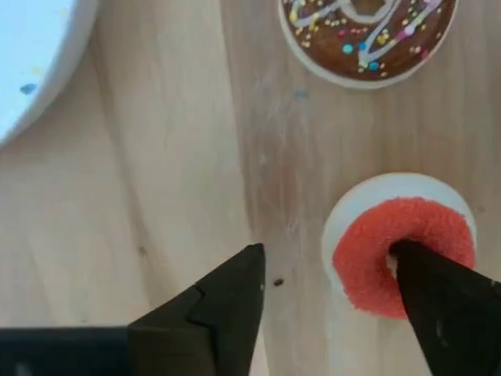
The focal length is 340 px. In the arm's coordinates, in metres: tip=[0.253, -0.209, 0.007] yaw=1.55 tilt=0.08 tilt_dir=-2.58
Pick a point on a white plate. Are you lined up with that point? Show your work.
White plate: pixel (24, 37)
Going straight down, the gripper lands at: (328, 250)
Gap right in the picture ≈ -0.104 m
Gap up in the picture ≈ 0.068 m
Picture right, in the arm's axes = (cos(yaw), sin(yaw)) = (cos(1.55), sin(1.55)) = (0.021, 1.000)
Picture up, in the arm's axes = (-sin(yaw), cos(yaw)) = (-1.000, 0.021)
Move = gap right × picture right + gap up × picture up = -0.104 × (0.021, 1.000) + 0.068 × (-1.000, 0.021) = (-0.070, -0.103) m
Goal = tip + move = (0.253, -0.209) + (-0.070, -0.103) = (0.183, -0.312) m
Length of the move = √((-0.070)² + (-0.103)²) = 0.125 m
Lined up (within 0.02 m)? 0.125 ≥ 0.02, so no
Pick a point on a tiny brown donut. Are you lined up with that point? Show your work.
Tiny brown donut: pixel (362, 50)
Going straight down, the gripper lands at: (328, 250)
Gap right in the picture ≈ 0.008 m
Gap up in the picture ≈ 0.059 m
Picture right, in the arm's axes = (cos(yaw), sin(yaw)) = (cos(1.55), sin(1.55)) = (0.021, 1.000)
Picture up, in the arm's axes = (-sin(yaw), cos(yaw)) = (-1.000, 0.021)
Move = gap right × picture right + gap up × picture up = 0.008 × (0.021, 1.000) + 0.059 × (-1.000, 0.021) = (-0.059, 0.009) m
Goal = tip + move = (0.253, -0.209) + (-0.059, 0.009) = (0.194, -0.200) m
Length of the move = √((-0.059)² + 0.009²) = 0.060 m
Lined up (within 0.02 m)? 0.060 ≥ 0.02, so no
